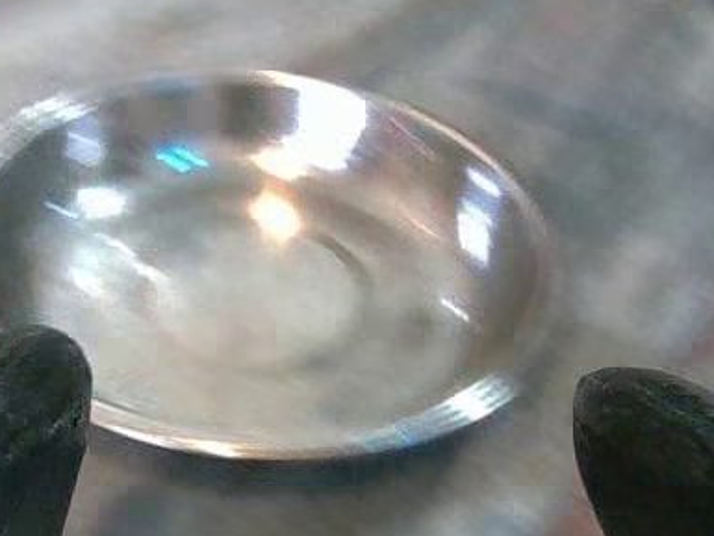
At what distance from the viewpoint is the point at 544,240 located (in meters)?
0.225

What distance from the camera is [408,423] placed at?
169 millimetres

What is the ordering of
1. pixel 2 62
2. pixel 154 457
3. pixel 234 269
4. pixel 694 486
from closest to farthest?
pixel 694 486, pixel 154 457, pixel 234 269, pixel 2 62

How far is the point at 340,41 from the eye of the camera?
1.254 ft

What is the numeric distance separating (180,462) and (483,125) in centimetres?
21.8

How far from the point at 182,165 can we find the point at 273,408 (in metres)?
0.095

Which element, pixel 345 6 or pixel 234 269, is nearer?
pixel 234 269

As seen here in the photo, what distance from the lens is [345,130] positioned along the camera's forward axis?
0.259 m

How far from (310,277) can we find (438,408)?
0.072 metres

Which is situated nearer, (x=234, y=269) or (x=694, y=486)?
(x=694, y=486)

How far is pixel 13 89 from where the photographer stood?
293 millimetres

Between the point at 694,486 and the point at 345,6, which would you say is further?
the point at 345,6

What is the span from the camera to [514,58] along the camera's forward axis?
0.399m

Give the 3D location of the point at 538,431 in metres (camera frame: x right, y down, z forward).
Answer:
(0.048, 0.044, 0.205)

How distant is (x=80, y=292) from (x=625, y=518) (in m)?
0.159

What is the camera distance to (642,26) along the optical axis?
1.538 ft

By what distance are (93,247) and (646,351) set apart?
0.553ft

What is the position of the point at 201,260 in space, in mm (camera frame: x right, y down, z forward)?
(-47, -2, 227)

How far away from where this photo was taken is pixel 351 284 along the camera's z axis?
9.12 inches

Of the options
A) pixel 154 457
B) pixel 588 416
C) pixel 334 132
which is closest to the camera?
pixel 588 416

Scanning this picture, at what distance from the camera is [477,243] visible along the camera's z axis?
0.783 feet

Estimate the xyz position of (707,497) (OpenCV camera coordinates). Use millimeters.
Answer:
(33, 22, 74)

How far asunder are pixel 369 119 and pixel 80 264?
10.7 cm
